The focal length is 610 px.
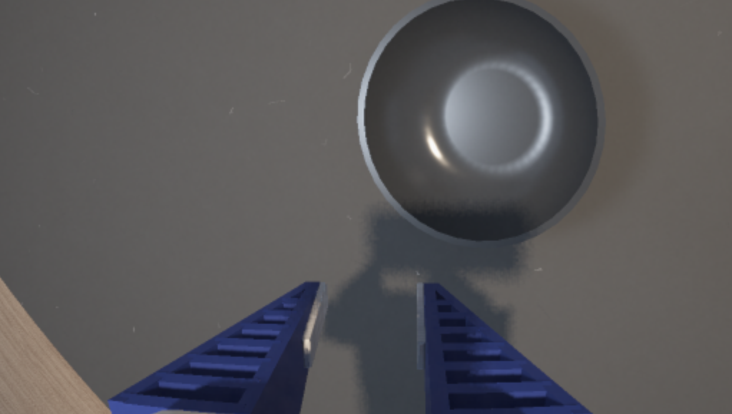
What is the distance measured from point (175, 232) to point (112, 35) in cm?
13.5

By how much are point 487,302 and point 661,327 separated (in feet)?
0.27

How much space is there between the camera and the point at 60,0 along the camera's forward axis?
1.265 feet

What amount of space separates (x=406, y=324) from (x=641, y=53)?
0.568ft

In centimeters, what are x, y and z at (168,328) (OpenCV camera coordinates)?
(-13.4, 8.2, 39.3)

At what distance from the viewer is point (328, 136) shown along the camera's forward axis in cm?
30.6

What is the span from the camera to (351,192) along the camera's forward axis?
1.004 ft

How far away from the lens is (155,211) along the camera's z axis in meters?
0.38

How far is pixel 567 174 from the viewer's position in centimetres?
24.0

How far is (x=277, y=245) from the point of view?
33.5 cm

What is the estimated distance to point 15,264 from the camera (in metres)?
0.48

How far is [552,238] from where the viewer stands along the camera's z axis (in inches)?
10.40

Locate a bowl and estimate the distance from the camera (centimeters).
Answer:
(482, 119), 26.4 centimeters

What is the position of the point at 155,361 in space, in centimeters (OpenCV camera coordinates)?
(-15.0, 10.9, 40.8)
